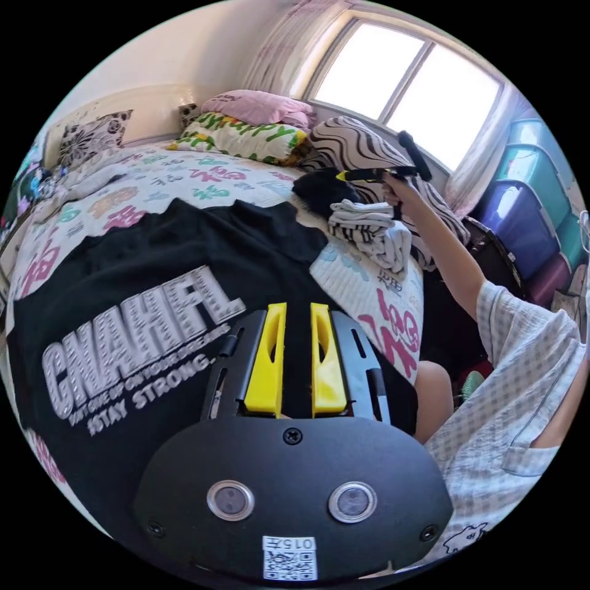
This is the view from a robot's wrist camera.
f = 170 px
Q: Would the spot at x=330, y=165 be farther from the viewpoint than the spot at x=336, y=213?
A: yes
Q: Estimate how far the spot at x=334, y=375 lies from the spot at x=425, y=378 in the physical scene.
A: Best guess: 0.349 m.
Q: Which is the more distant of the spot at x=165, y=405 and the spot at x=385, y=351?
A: The spot at x=385, y=351 is the more distant one.
